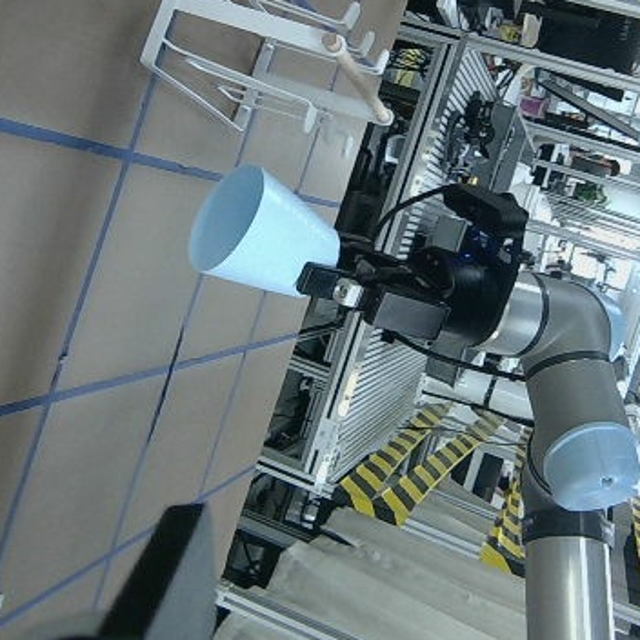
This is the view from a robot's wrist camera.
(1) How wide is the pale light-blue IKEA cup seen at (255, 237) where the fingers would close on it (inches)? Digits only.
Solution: 3
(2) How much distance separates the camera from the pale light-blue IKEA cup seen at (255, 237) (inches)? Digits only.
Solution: 22
